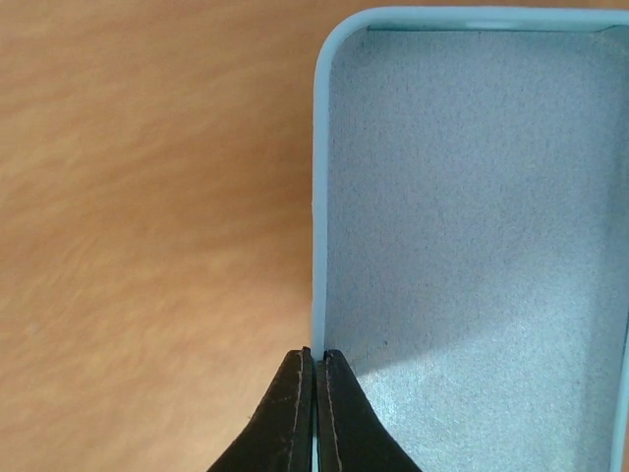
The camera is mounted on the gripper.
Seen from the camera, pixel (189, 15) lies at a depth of 0.102 meters.
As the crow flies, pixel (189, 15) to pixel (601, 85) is 0.102 meters.
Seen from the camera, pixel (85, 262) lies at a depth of 0.118 meters.
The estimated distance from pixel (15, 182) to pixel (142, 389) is 0.075 meters.
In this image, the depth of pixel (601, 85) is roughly 0.086 meters.
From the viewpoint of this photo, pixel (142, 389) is 0.126 meters away.
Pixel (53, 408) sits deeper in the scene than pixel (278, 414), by 0.067 meters.
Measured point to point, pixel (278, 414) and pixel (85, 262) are 0.087 meters apart.
